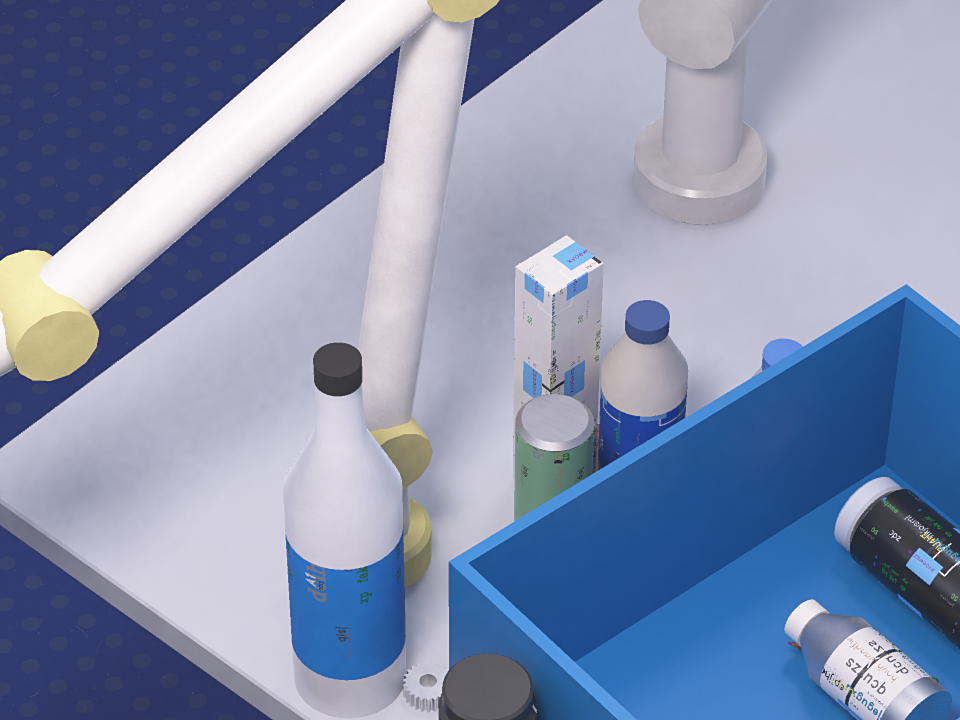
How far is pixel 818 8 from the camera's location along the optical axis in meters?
2.765

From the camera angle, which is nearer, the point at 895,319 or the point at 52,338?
the point at 52,338

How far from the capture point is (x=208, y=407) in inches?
96.10

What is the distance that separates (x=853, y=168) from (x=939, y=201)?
74mm

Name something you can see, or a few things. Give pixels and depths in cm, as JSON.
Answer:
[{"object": "jar", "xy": [906, 550], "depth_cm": 226.6}, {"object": "bottle", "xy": [345, 552], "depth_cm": 212.0}]

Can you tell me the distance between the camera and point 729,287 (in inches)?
99.63

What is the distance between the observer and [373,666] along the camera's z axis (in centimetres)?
220.6

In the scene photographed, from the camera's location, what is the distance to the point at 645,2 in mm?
2458

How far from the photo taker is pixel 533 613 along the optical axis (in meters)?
2.196

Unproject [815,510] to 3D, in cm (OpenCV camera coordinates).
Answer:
(23.6, 10.6, 236.6)

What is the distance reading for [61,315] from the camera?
1.976 meters

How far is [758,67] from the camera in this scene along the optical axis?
8.896 ft

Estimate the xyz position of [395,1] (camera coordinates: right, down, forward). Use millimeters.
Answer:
(-50, -211, 1976)

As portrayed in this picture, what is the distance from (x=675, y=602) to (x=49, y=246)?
1609 mm

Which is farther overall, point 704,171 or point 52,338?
point 704,171

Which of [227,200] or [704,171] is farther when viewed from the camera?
[227,200]

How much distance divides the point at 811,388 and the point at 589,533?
19.7cm

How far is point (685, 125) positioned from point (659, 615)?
1.402 ft
